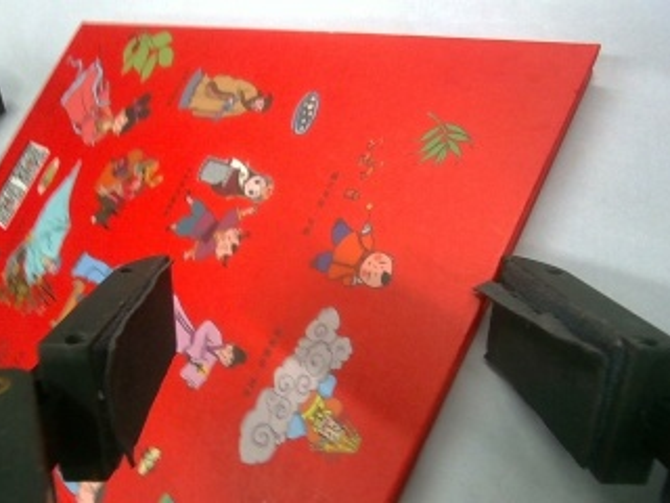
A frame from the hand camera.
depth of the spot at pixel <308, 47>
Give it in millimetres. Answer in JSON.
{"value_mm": 150}

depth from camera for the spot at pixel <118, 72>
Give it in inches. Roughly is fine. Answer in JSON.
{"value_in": 8}

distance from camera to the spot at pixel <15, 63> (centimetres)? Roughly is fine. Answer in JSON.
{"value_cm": 28}

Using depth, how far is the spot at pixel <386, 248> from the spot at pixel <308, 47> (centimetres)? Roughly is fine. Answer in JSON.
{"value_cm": 8}

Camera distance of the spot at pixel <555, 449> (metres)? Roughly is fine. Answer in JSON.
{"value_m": 0.10}

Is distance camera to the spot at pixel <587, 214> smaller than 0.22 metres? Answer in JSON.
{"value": true}

